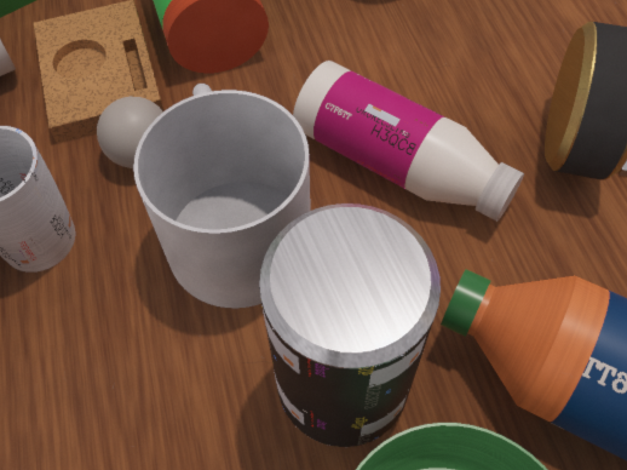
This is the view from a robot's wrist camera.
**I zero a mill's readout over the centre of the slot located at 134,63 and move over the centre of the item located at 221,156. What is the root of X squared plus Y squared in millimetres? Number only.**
144

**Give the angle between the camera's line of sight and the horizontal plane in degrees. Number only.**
61

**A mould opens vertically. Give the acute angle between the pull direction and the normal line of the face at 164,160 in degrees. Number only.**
90

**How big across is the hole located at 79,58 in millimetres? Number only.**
35

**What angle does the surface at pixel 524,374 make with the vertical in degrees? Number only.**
22

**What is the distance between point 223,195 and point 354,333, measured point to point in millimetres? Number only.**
192

